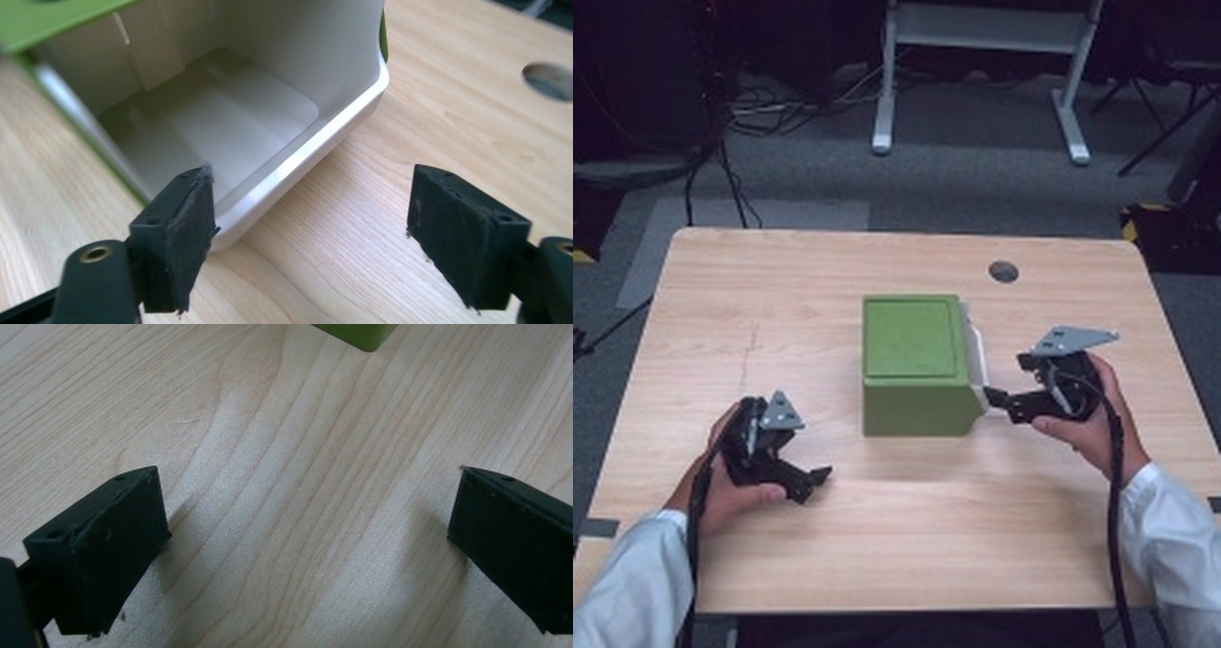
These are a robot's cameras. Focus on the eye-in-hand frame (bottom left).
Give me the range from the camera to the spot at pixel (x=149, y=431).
11.0 cm
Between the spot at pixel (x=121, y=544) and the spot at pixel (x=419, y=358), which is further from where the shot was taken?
the spot at pixel (x=419, y=358)
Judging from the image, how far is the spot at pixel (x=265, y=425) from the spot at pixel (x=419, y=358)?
7.3 cm
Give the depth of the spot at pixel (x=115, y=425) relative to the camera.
11.1 cm
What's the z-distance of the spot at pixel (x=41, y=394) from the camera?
11.6 cm
